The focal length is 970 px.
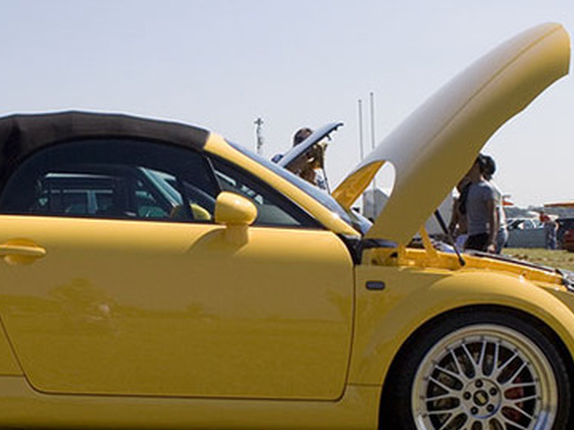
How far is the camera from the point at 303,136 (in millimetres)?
8363

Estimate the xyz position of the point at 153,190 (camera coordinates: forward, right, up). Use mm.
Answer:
(4011, -552, 103)

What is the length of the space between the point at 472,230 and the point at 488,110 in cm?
401

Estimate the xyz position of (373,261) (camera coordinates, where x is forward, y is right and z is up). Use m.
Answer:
(4.03, 0.35, -0.19)

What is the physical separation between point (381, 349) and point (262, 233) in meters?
0.66

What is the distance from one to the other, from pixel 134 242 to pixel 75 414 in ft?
2.37

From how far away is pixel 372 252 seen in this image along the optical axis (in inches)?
159

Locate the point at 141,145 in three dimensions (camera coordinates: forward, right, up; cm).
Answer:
(403, -61, 29)

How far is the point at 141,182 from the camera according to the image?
401cm

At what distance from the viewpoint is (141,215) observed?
155 inches

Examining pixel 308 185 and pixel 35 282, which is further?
pixel 308 185

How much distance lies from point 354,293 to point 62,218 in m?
1.21

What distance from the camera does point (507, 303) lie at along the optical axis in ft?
13.4

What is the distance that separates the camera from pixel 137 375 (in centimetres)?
377

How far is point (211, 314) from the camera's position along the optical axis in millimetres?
3798

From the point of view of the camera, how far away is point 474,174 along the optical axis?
809cm

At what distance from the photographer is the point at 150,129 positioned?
4059 millimetres

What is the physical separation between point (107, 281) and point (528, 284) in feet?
5.74

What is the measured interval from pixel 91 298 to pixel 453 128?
1.62 m
